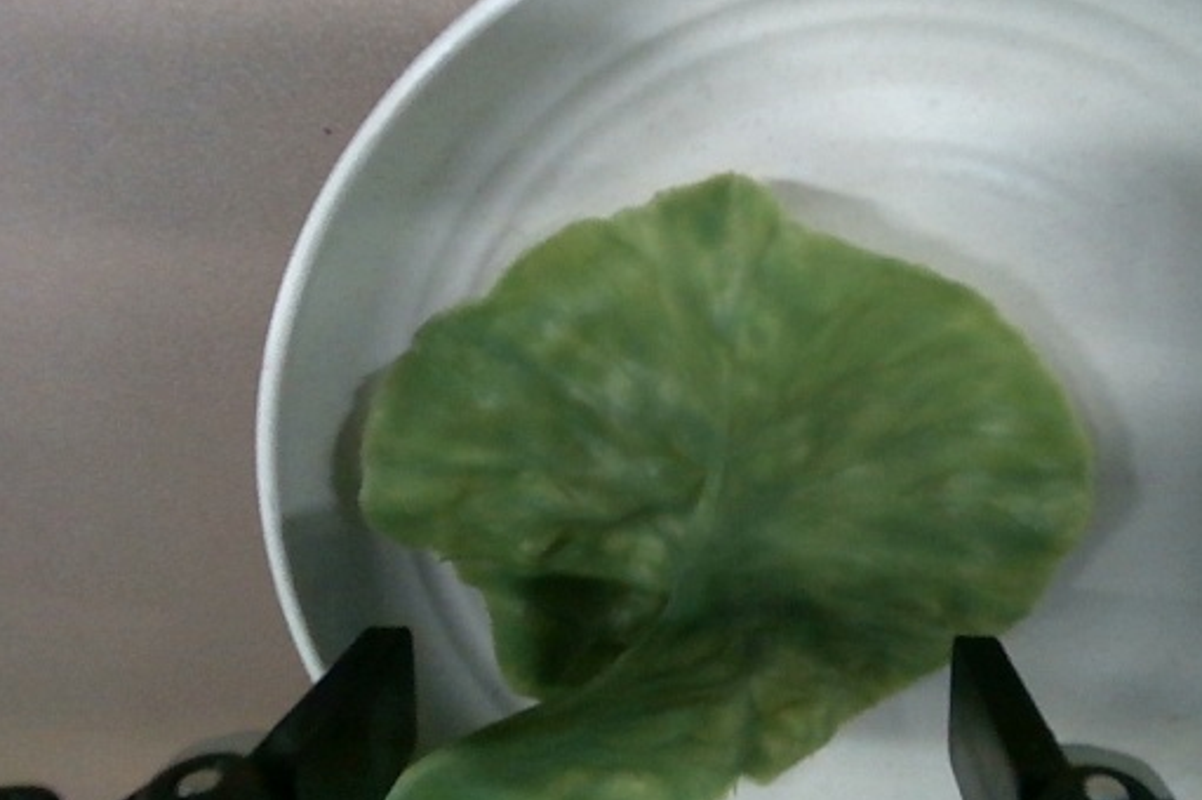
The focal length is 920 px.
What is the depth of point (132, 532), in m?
0.178
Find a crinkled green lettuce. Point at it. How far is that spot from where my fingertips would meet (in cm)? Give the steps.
Where the fingertips would meet: at (684, 679), depth: about 16.4 cm
Crinkled green lettuce: at (737, 460), depth: about 15.0 cm
Ahead = object depth - fingertip depth = 15.0 - 16.4 = -1.4 cm
Right of the fingertips: about 1.0 cm
Down from the fingertips: about -4.2 cm
Total distance = sqrt(ahead^2 + right^2 + down^2) = sqrt((-1.4)^2 + 1.0^2 + (-4.2)^2) = 4.5 cm
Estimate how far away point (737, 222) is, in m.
0.134
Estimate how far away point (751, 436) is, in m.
0.148
